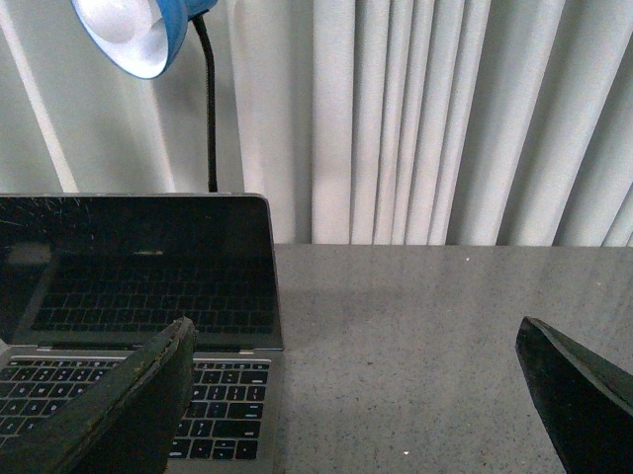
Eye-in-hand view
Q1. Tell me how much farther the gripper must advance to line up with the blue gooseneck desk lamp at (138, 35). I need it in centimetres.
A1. 32.2 centimeters

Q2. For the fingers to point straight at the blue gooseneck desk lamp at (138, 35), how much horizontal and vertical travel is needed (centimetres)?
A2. 17.0 centimeters left; 5.5 centimeters up

